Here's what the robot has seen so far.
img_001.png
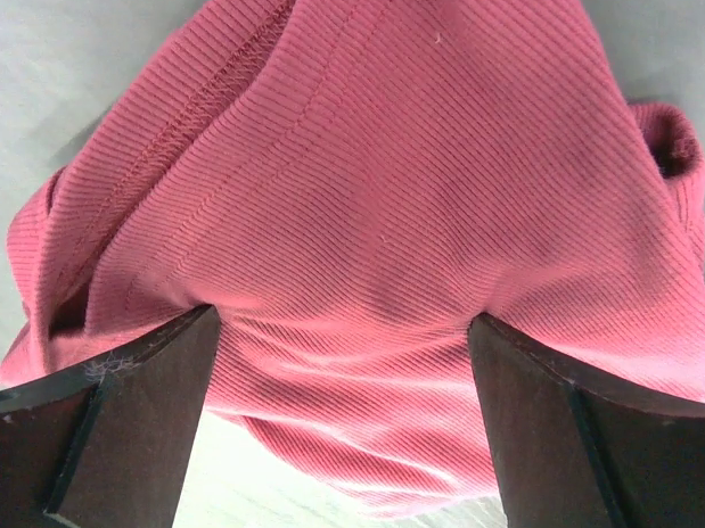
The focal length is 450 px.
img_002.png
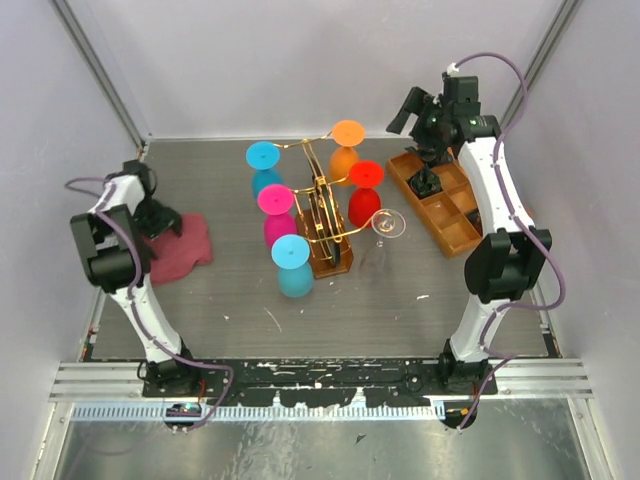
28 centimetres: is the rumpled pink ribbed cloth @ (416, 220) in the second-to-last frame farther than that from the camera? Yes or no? No
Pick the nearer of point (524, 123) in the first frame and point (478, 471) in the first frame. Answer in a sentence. Of point (524, 123) in the first frame and point (478, 471) in the first frame, the camera is closer to point (524, 123) in the first frame.
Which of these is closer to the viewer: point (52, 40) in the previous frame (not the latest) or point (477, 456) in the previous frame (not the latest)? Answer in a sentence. Weighing point (52, 40) in the previous frame (not the latest) against point (477, 456) in the previous frame (not the latest) for camera distance, the nearer is point (52, 40) in the previous frame (not the latest).
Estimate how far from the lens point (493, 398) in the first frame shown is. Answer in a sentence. Relative to the camera, point (493, 398) in the first frame shown sits at a depth of 12.4 centimetres.
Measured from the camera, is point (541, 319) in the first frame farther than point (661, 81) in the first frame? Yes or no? Yes
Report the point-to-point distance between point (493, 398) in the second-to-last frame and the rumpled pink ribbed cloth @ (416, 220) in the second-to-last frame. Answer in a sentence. The rumpled pink ribbed cloth @ (416, 220) in the second-to-last frame lies at a distance from point (493, 398) in the second-to-last frame of about 5.4 centimetres.
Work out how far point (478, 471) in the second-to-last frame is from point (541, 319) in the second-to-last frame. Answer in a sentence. The real-world distance between point (478, 471) in the second-to-last frame and point (541, 319) in the second-to-last frame is approximately 7.9 centimetres.
